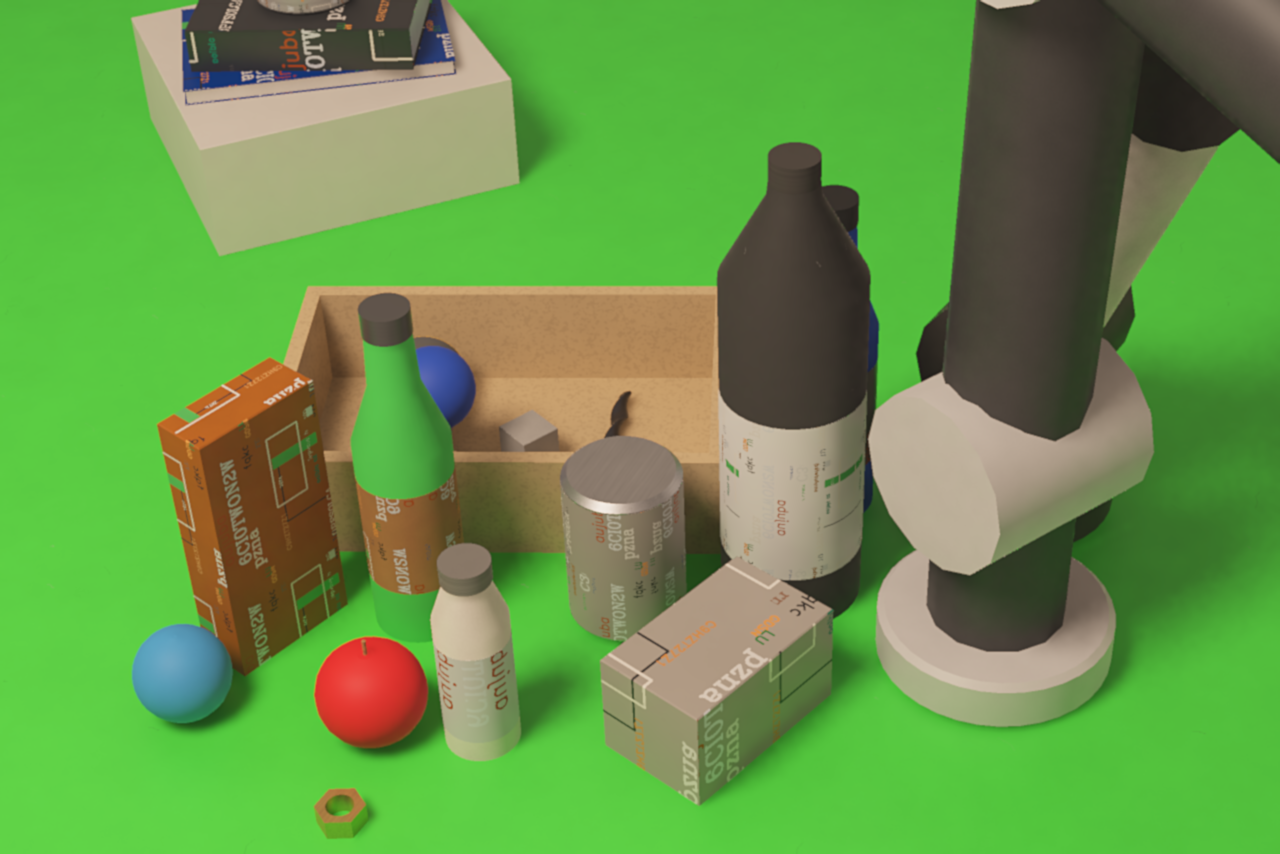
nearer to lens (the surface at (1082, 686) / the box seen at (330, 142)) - the surface at (1082, 686)
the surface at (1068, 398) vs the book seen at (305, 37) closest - the surface at (1068, 398)
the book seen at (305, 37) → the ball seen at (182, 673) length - 2.1 feet
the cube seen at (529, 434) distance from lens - 4.7 feet
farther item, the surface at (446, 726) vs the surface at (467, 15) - the surface at (467, 15)
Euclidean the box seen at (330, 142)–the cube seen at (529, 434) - 1.2 feet
